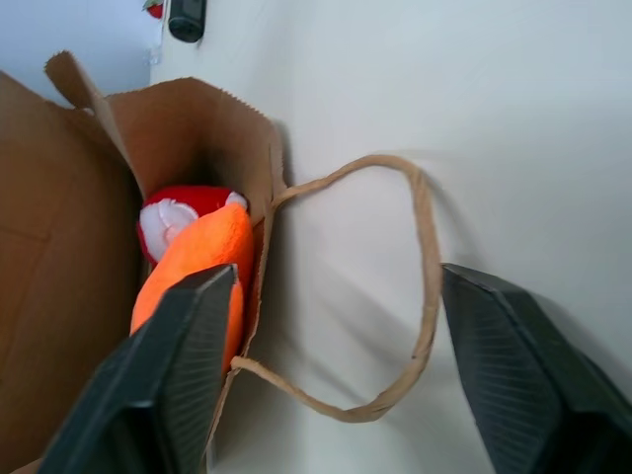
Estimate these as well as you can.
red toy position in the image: (182, 207)
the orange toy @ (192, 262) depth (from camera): 148 mm
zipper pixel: can't see any zipper
